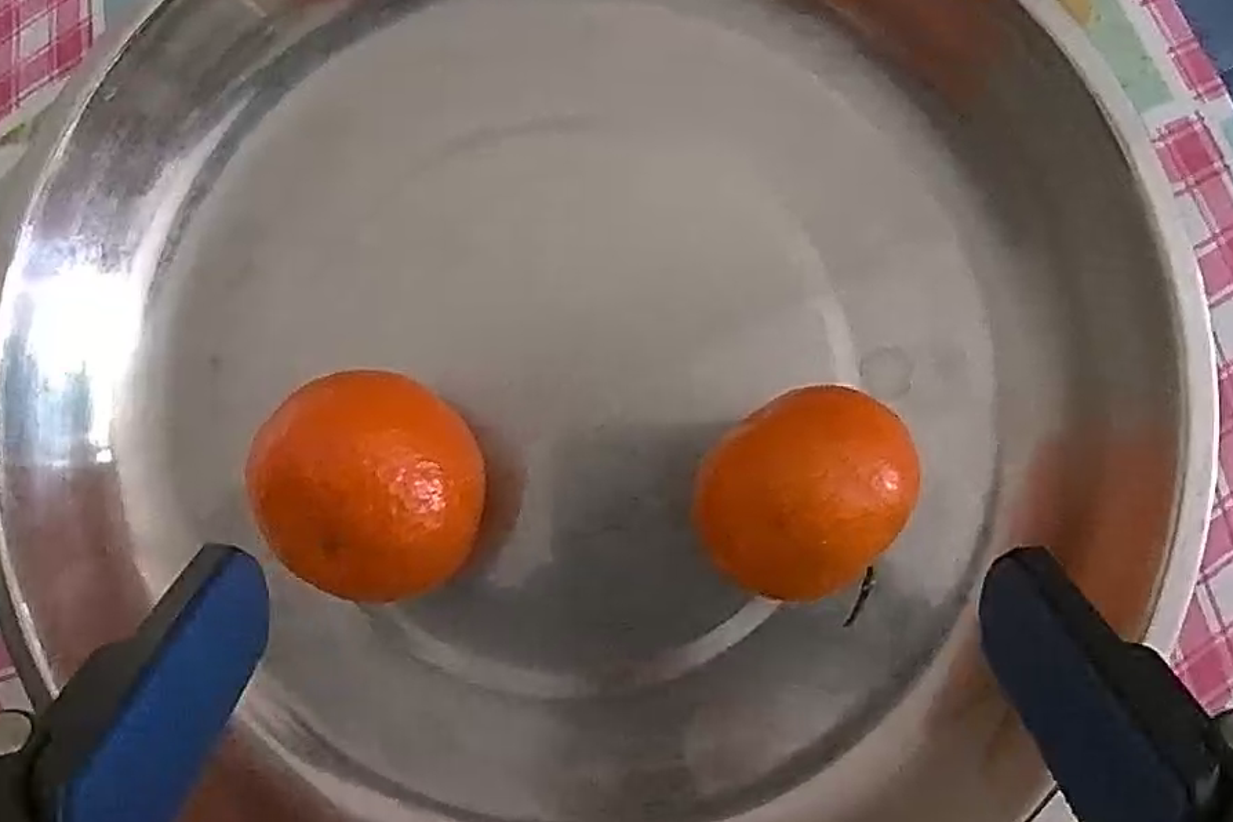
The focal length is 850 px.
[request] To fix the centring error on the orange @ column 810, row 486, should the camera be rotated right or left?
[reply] right
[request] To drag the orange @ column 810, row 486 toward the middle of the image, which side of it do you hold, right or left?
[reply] left
